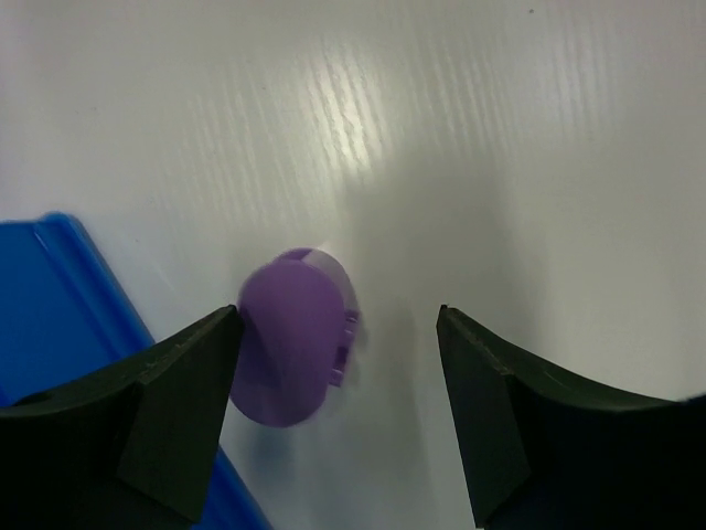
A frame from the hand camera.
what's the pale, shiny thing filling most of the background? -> It's a whitish tabletop or similar flat work surface.
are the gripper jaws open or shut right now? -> The jaws are open.
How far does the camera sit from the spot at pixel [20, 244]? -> 0.158 m
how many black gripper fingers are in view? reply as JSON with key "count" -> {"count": 2}
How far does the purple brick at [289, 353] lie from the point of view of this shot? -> 0.152 m
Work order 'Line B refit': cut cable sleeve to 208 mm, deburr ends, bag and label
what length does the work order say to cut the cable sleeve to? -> The sleeve should be cut to 208 mm.
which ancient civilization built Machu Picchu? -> The Inca
